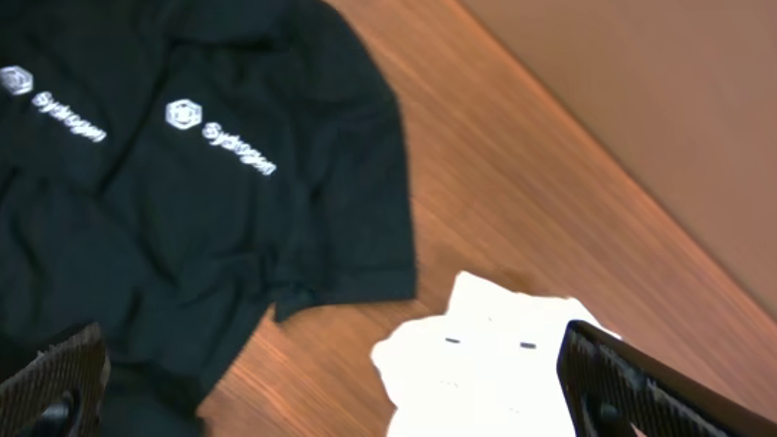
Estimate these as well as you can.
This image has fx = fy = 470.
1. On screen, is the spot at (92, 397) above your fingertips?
No.
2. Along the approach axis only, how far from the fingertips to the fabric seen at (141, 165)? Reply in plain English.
Counting only the direction the gripper points, the fabric seen at (141, 165) is ahead of the jaw tips by 23.8 cm.
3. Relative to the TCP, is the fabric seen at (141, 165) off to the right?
No.
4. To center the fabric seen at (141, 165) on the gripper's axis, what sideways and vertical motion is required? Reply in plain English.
Aligning the claw with the fabric seen at (141, 165) in the gripper's frame takes 14.1 cm left and 6.8 cm down.
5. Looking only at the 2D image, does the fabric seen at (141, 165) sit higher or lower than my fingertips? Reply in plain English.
The fabric seen at (141, 165) is higher in the 2D image.
